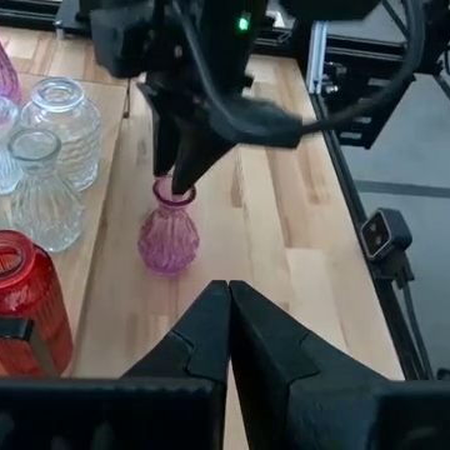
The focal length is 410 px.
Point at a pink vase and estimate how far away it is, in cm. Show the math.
Position in the image: (169, 241)
Edges: (147, 221), (197, 235)
Span in pixels = √((197 − 147)² + (235 − 221)²) = 52 px
Real span ≈ 5.0 cm
Depth = focal length × real span / span in pixels = 410 × 5.0 / 52 = 39.4 cm
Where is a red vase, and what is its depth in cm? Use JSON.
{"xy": [10, 286], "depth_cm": 21.1}
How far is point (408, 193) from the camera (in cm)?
185.1
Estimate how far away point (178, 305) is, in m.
0.402
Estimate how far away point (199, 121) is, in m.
0.277
